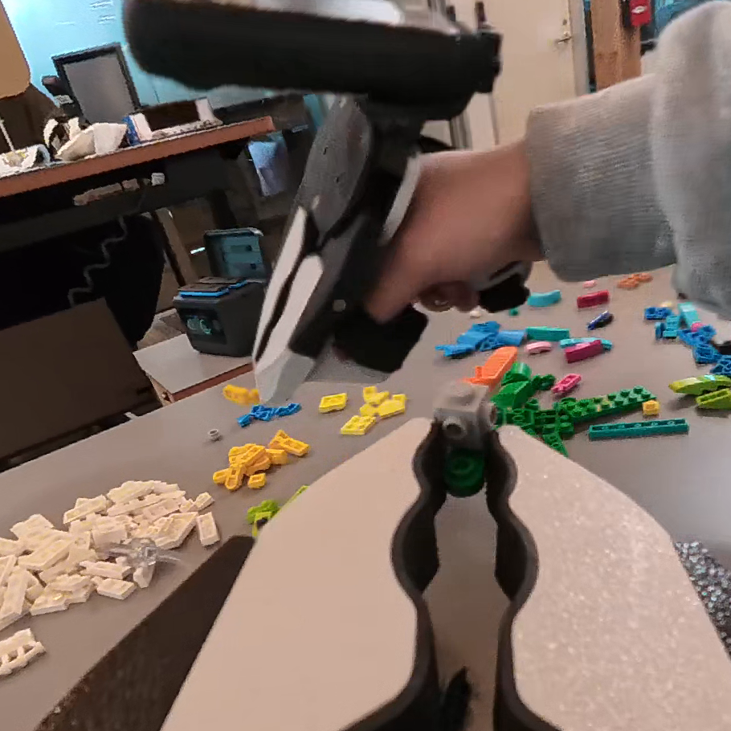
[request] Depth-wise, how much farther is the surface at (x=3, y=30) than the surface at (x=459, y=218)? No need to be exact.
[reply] Just about 1.3 m.
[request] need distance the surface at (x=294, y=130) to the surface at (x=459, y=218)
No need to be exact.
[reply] The distance is about 4.4 m.
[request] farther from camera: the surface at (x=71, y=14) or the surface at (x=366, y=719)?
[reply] The surface at (x=71, y=14) is further away.
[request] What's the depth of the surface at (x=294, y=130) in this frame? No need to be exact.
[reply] Approximately 4.4 m.
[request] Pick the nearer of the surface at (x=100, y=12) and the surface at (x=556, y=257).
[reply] The surface at (x=556, y=257) is nearer.
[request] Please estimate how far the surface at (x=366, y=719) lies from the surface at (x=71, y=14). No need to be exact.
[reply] The distance is about 4.2 m.
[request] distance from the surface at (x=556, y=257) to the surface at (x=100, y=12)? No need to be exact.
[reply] Estimated: 4.1 m.
